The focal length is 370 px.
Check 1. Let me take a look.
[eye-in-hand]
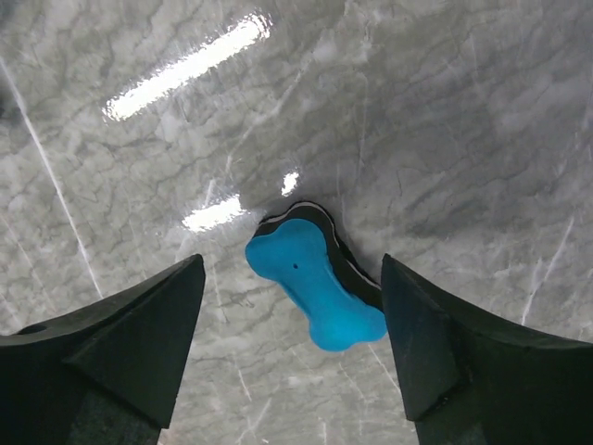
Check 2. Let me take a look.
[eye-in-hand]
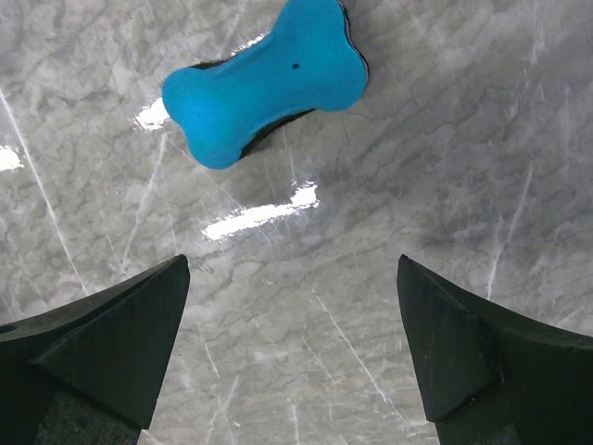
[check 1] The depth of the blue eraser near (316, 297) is 16cm.
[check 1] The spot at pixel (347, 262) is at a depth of 16cm.
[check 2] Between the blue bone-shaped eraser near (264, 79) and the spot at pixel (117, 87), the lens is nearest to the blue bone-shaped eraser near (264, 79).
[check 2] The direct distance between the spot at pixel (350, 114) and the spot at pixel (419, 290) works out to 7cm.
